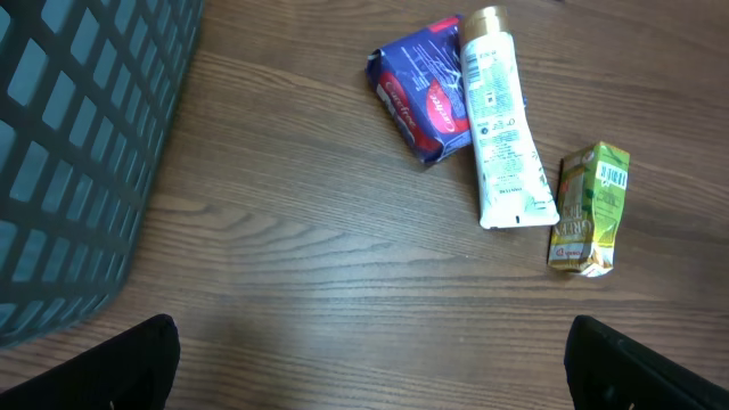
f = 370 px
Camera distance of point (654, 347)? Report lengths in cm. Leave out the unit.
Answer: 40.3
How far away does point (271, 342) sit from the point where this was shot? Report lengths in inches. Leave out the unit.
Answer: 13.3
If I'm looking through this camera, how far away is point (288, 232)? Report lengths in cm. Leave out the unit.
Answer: 36.3
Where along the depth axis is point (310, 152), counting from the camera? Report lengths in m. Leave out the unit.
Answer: 0.387
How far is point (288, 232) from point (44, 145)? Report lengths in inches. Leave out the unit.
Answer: 8.4
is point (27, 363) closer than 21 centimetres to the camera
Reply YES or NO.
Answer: NO.
